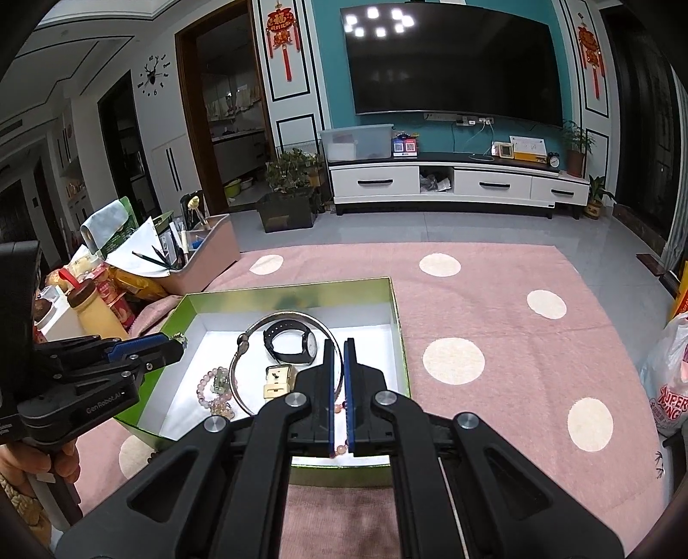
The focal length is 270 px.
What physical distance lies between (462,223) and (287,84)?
1.656 metres

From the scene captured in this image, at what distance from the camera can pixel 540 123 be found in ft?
4.282

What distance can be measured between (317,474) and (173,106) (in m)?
2.970

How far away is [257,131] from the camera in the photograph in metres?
3.299

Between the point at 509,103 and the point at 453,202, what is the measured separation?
94.3cm

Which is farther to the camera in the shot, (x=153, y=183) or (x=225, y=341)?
(x=153, y=183)

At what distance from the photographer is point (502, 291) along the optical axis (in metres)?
0.347

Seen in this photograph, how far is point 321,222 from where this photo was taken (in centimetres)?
183.8

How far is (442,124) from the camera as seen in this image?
1609mm

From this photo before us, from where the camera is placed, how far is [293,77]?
157.7 cm

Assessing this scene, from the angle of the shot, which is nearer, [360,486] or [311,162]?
[360,486]

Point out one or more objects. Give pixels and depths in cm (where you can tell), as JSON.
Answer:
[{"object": "metal bangle", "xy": [245, 344]}, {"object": "box", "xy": [398, 327], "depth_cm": 22.8}]

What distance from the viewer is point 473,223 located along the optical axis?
1.541 meters

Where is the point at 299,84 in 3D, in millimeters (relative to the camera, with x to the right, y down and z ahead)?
(-314, -1488, 1607)

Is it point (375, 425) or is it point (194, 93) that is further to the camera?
point (194, 93)

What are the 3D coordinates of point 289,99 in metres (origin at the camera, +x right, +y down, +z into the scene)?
(-0.397, -1.397, 1.694)

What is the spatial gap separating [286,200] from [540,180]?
1.799 metres

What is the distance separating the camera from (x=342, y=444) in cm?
20.9
